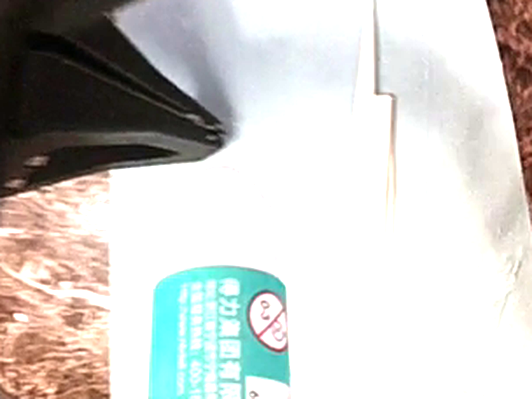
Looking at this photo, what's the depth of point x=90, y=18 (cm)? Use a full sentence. Along the camera's viewing axis, point x=90, y=18 is 9.2 cm out.
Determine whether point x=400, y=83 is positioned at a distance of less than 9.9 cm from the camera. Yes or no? no
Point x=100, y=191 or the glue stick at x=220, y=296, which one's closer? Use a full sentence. The nearer to the camera, of the glue stick at x=220, y=296 and point x=100, y=191, is the glue stick at x=220, y=296.
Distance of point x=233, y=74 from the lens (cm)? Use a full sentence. Relative to the camera, point x=233, y=74 sits at a depth of 19.1 cm.
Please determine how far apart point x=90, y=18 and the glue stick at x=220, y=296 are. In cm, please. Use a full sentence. A string stretched from point x=90, y=18 to the glue stick at x=220, y=296 would measure 4.9 cm.
